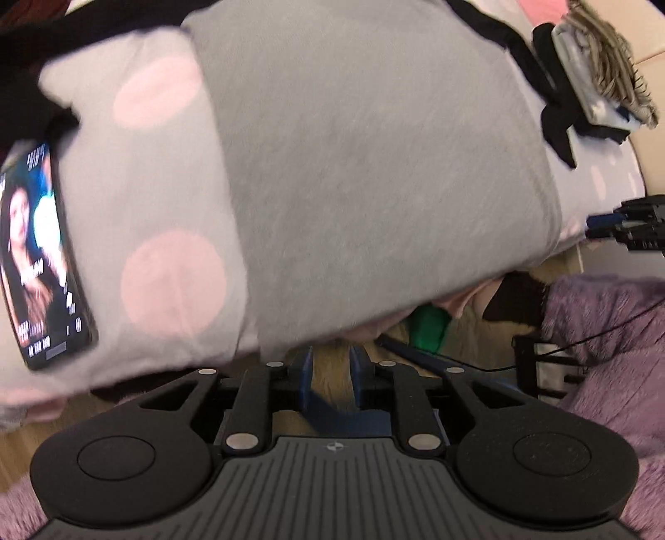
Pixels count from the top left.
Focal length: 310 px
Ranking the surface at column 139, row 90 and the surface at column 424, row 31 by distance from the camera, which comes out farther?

surface at column 424, row 31

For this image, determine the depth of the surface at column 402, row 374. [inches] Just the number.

3.8

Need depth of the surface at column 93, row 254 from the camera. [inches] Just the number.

6.3

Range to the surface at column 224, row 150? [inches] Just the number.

7.7

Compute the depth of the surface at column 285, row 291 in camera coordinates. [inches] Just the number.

8.1

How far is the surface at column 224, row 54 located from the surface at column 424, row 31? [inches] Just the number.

9.6

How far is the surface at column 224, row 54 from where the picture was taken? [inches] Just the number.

7.7

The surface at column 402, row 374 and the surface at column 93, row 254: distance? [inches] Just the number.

7.8

